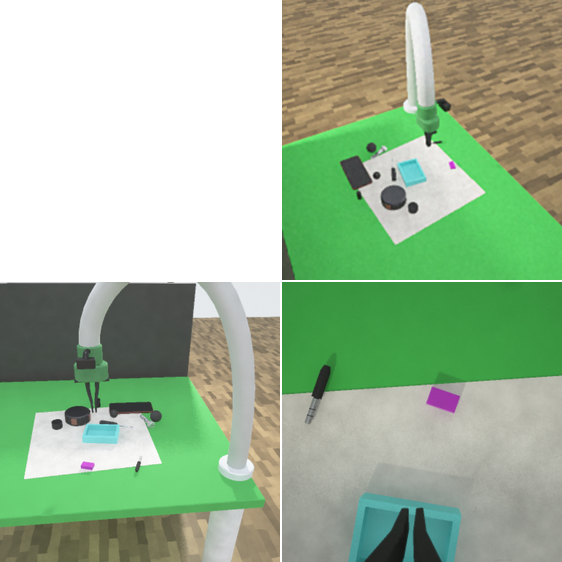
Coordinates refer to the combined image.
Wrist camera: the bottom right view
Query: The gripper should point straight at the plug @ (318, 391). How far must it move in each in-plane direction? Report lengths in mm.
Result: Slide 109 millimeters to the left and 90 millimeters up.
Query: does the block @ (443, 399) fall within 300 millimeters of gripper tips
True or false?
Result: true
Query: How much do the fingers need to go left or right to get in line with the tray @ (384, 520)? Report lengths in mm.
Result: Roughly 38 millimeters to the left for the tray @ (384, 520).
